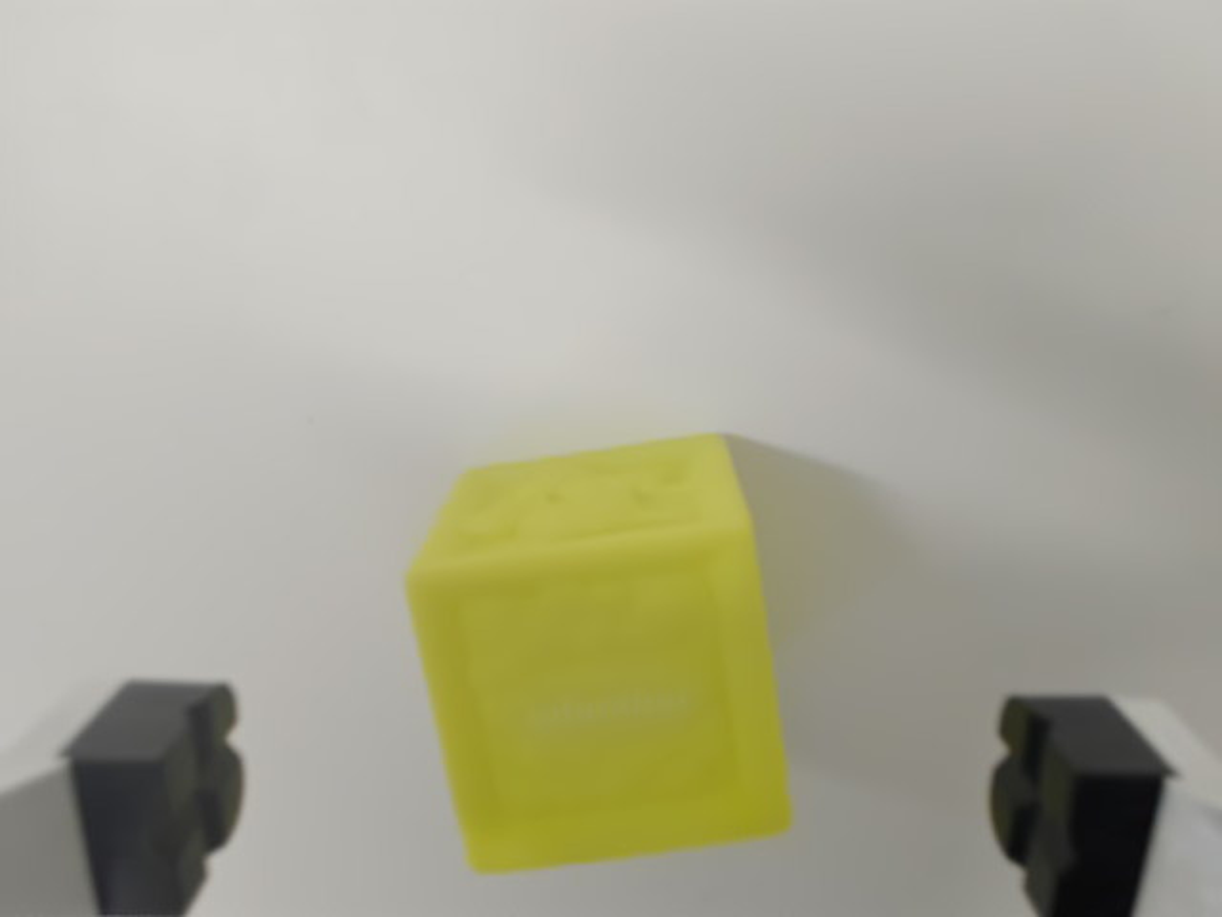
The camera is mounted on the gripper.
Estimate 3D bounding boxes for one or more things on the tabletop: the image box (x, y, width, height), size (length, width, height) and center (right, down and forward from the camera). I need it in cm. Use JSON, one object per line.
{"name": "yellow cube block", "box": [409, 436, 381, 435], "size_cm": [5.5, 5.2, 5.1], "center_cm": [-0.1, 3.0, 17.2]}

